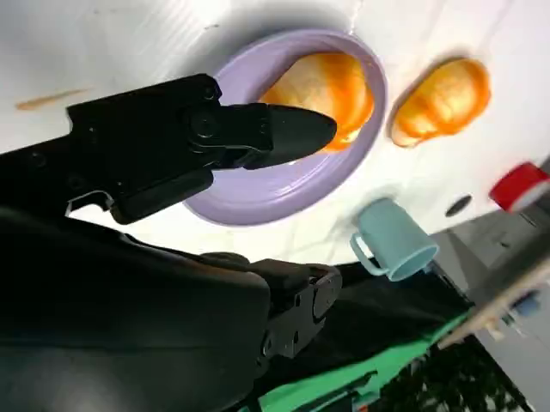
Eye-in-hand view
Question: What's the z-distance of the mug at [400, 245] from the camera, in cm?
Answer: 43.1 cm.

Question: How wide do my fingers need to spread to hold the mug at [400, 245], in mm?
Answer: 111 mm.

